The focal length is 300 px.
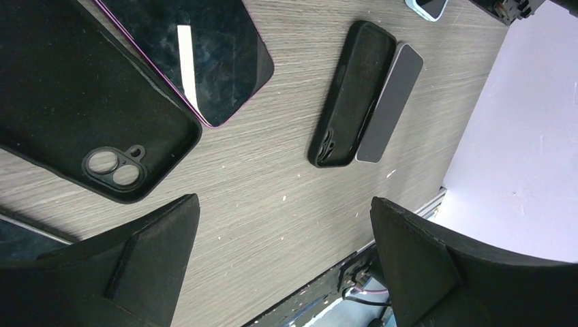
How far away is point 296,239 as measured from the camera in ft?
1.24

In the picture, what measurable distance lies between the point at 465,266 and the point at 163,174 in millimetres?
188

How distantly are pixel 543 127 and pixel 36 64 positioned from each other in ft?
2.47

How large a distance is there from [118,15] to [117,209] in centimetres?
12.5

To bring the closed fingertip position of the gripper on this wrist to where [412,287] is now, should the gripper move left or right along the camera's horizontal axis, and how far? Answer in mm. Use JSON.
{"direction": "right", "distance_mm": 45}

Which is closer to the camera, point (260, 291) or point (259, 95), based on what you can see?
point (259, 95)

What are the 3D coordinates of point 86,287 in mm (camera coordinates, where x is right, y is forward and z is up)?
(-46, 66, -28)

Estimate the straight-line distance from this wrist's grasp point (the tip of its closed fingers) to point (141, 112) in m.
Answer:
0.11

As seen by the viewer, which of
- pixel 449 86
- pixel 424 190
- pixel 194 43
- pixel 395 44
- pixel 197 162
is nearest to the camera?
pixel 194 43

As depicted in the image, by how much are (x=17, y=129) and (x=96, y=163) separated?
42 millimetres

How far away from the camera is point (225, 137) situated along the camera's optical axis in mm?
237

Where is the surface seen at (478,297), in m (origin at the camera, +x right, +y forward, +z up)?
(0.042, 0.064, -0.029)

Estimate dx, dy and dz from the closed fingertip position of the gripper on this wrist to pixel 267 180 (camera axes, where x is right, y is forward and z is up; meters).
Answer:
(-0.018, 0.143, 0.003)

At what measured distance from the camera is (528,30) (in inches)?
21.35

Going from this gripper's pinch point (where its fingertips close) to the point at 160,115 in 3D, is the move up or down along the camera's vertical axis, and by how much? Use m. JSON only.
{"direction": "up", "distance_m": 0.050}

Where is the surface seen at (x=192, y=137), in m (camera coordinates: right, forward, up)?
(-0.068, 0.209, 0.019)

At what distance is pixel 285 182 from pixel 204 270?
0.395 feet

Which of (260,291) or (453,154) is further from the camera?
(453,154)

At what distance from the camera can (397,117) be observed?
1.290 ft

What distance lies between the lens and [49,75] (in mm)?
145

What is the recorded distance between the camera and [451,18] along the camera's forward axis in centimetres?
38.7

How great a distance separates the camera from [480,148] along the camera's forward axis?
26.11 inches

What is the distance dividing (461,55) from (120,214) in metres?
0.51

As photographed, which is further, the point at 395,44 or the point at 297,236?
the point at 297,236

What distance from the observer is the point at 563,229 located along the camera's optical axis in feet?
1.94

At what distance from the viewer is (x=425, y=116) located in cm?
47.4

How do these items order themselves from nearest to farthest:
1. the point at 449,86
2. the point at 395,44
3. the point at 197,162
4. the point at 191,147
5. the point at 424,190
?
the point at 191,147
the point at 197,162
the point at 395,44
the point at 449,86
the point at 424,190
